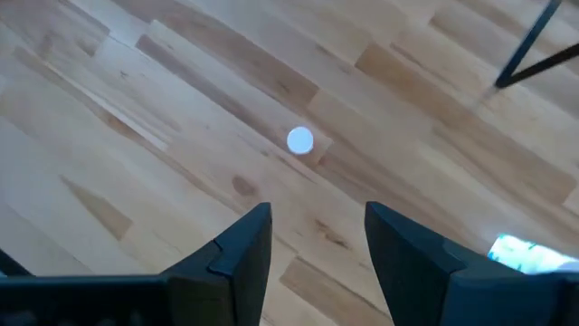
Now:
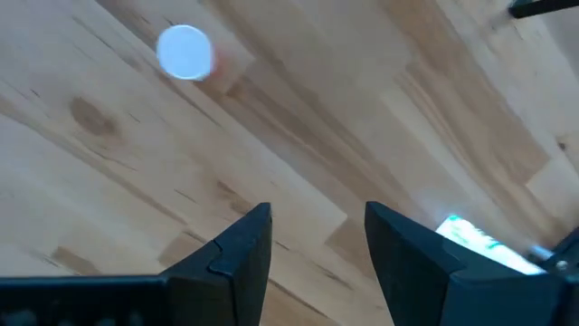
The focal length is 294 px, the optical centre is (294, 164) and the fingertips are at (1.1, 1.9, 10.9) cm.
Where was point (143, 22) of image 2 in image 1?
[272, 132]
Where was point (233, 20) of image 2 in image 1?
[319, 121]
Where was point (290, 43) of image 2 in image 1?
[352, 129]
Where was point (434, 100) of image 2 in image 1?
[457, 149]
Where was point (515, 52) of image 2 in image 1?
[509, 109]
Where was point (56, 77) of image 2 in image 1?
[226, 166]
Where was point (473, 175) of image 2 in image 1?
[508, 199]
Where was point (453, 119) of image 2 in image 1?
[476, 159]
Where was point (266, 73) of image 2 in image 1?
[341, 147]
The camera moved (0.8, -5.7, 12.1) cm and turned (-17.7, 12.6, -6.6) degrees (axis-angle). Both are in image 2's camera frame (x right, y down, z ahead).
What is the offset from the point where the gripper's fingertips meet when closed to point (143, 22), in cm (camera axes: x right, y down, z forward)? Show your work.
Match in image 1: (272, 132)
Lens distortion: small
Without the rotation = (272, 132) rotated by (17.7, -12.6, 6.6) degrees = (209, 23)
Disparity in x = 209 - 143 = 66 px
Pixels from centre = 209 - 294 = -85 px
Depth = (focal length × move right - pixels from centre × move ahead) / disparity = (294 × 0.8 - (-85) × 12.1) / 66 = (235.2 - (-1028.5)) / 66 = 1263.7 / 66 = 19.1 cm
Right of the camera ≈ -10.0 cm
Down from the camera ≈ -9.4 cm
Offset = (right, down, depth) - fingertips = (-10.0, -9.4, 19.1) - (1.1, 1.9, 10.9) = (-11.1, -11.3, 8.2) cm
Between the fingers? no
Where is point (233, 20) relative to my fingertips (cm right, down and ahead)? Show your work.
Match in image 1: (319, 121)
Lens distortion: small
Without the rotation = (319, 121) rotated by (17.7, -12.6, 6.6) degrees = (264, 20)
Disparity in x = 264 - 233 = 31 px
Pixels from centre = 264 - 294 = -30 px
Depth = (focal length × move right - pixels from centre × move ahead) / disparity = (294 × 0.8 - (-30) × 12.1) / 31 = (235.2 - (-363)) / 31 = 598.2 / 31 = 19.3 cm
Right of the camera = (x - centre x) × depth / focal length = (233 - 294) × 19.3 / 294 = -4.0 cm
Down from the camera = (y - centre y) × depth / focal length = (20 - 164) × 19.3 / 294 = -9.5 cm
Offset = (right, down, depth) - fingertips = (-4.0, -9.5, 19.3) - (1.1, 1.9, 10.9) = (-5.1, -11.4, 8.4) cm
Between the fingers? no
